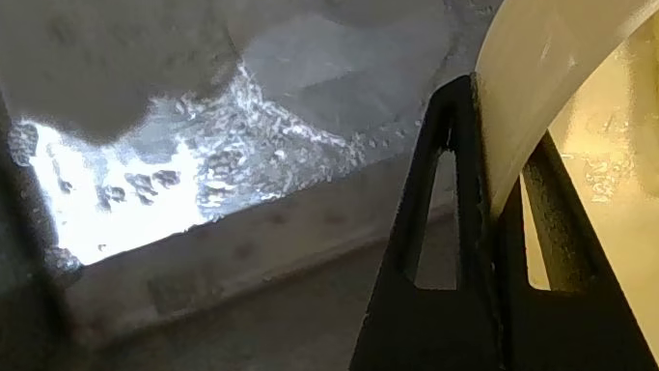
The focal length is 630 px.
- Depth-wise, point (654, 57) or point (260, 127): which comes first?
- Point (654, 57).
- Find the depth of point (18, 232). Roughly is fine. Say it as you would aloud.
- Forty centimetres.
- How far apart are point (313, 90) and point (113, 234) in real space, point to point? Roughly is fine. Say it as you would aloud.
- Sixteen centimetres.
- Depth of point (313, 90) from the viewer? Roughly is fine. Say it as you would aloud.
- Forty-five centimetres.
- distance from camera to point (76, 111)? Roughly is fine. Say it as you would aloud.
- Forty-one centimetres.
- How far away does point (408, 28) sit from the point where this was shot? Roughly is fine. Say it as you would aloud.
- Forty-six centimetres.
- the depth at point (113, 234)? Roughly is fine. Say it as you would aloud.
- Forty-two centimetres.
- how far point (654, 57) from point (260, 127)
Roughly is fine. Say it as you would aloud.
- Thirty-two centimetres.
